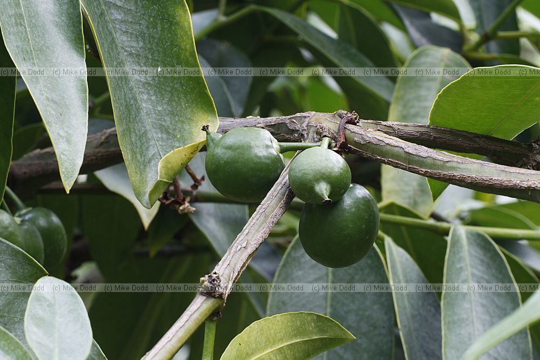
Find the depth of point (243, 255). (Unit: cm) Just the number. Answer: 28.8
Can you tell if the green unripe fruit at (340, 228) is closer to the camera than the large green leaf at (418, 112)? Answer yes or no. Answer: Yes.
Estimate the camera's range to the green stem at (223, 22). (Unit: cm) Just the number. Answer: 50.7
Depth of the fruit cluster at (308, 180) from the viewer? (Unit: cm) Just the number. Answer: 29.3
